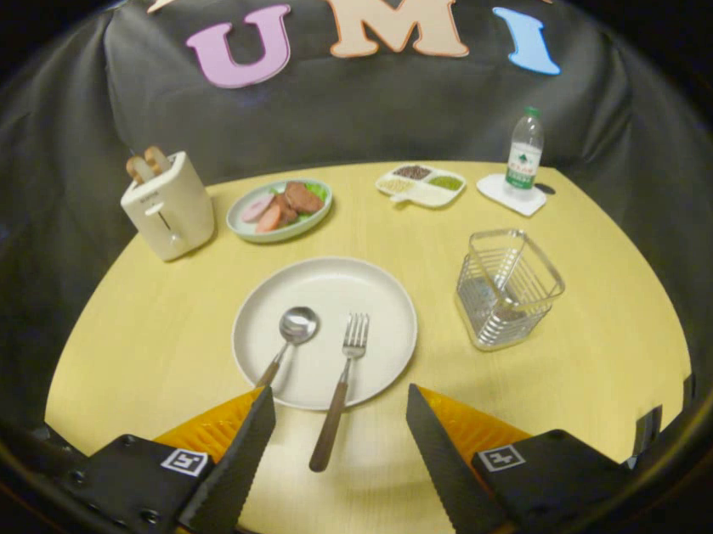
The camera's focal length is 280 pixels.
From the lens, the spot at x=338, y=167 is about 27.7 inches away.
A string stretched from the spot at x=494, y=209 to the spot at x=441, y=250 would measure 7.4 inches.
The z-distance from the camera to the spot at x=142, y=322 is 13.5 inches.
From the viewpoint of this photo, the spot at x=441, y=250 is 16.0 inches away.
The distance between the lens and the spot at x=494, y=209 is 19.0 inches.
